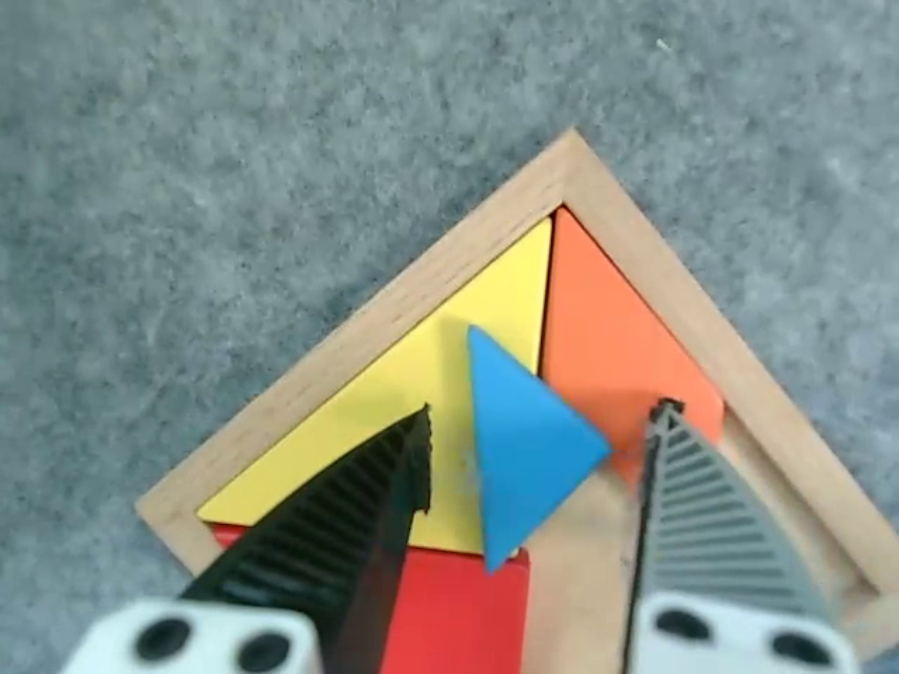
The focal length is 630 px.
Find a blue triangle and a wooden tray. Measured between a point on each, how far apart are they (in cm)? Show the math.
Blue triangle: pixel (538, 448), depth ≈ 12.3 cm
Wooden tray: pixel (847, 544), depth ≈ 13.4 cm
Gap in the image plane ≈ 7.0 cm
Depth gap = 13.4 - 12.3 = 1.1 cm
Straight-line distance = sqrt(gap in the image plane^2 + depth gap^2) = sqrt(7.0^2 + 1.1^2) = 7.1 cm
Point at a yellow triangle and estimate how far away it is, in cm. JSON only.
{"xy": [423, 371], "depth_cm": 13.1}
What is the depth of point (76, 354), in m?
0.148
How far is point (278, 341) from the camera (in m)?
0.143
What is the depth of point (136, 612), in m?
0.075
